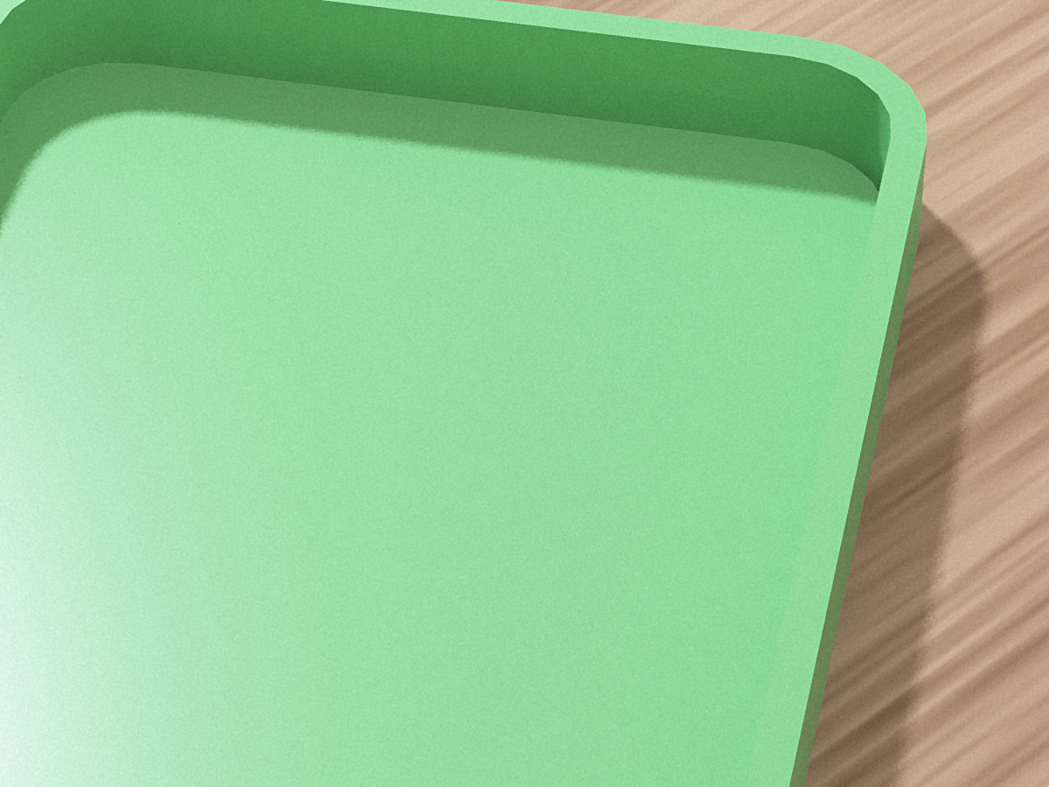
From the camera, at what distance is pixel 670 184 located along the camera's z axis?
97.6cm

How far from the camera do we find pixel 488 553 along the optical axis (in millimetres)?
883

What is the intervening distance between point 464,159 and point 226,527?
133mm

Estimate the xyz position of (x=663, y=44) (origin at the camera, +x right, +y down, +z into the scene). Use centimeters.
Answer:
(3.1, -7.9, 97.7)

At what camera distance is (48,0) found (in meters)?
0.993

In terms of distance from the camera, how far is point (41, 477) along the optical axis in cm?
90.0

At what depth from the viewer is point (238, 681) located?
33.64 inches

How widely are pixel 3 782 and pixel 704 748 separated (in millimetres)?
135

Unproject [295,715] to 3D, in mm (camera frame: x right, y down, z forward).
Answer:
(-45, 63, 847)

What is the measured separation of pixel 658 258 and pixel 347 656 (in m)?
0.142

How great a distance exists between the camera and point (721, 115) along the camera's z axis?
98.7 cm

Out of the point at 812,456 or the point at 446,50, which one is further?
the point at 446,50

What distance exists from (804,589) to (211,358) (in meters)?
0.158

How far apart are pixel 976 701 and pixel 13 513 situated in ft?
0.658

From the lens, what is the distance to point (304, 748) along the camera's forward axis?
0.841 m

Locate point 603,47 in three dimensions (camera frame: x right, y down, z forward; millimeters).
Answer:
(18, -78, 981)

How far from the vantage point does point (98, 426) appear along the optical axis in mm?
913

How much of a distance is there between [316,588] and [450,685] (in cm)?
3.9

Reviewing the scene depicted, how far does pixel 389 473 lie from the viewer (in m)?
0.902

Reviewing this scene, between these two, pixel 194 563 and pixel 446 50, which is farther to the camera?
pixel 446 50
